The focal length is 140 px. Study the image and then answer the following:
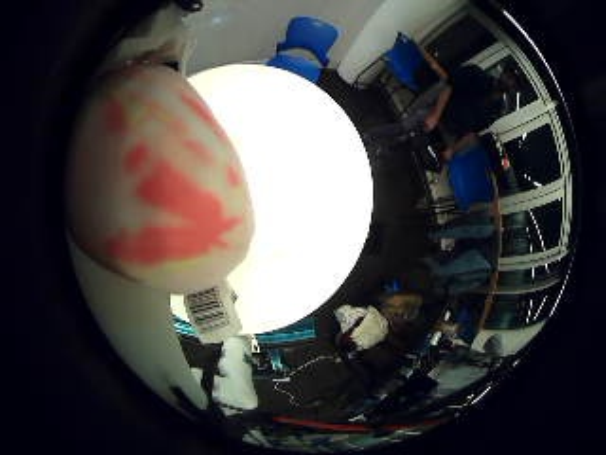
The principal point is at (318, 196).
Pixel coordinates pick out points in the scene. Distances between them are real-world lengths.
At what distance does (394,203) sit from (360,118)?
3.847ft

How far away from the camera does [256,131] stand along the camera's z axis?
1.426 ft

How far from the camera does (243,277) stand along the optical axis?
0.33m

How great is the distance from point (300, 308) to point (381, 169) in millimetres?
1613

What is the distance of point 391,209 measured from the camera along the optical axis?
1536 millimetres

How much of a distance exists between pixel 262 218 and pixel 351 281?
3.839 ft

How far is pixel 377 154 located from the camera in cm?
162.9

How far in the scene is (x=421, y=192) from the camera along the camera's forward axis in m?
1.85

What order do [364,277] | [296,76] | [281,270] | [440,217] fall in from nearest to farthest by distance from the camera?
[281,270] < [296,76] < [364,277] < [440,217]

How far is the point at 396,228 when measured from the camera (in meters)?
1.51

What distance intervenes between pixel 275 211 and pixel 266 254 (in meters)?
0.13

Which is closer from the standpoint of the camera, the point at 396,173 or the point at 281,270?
the point at 281,270

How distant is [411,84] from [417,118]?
575 millimetres

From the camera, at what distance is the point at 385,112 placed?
1957 mm

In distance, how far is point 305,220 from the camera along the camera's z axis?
17.06 inches

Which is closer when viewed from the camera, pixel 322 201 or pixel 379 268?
pixel 322 201

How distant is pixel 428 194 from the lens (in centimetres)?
177.4

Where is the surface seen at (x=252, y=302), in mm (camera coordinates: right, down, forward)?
(-202, 323, 322)

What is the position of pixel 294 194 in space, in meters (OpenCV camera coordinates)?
(-0.084, 0.004, 0.437)

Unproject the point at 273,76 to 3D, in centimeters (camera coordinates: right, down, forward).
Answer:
(-21.6, -52.6, 50.4)

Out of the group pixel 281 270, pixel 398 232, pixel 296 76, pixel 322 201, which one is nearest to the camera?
pixel 281 270

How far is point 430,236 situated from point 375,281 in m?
0.72

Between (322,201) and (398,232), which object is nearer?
(322,201)
